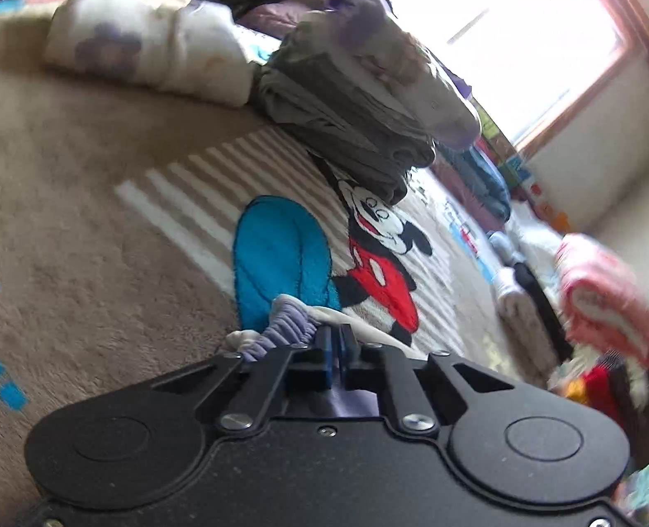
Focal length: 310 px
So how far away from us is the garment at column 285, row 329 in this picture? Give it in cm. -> 13.5
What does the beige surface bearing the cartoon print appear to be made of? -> It appears to be made of a soft, plush fabric.
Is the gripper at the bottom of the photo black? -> Yes, the gripper is black.
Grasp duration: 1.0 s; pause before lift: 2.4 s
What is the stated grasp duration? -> The stated grasp duration is 1.0 s.
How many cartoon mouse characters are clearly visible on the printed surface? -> There is one cartoon mouse character clearly visible.
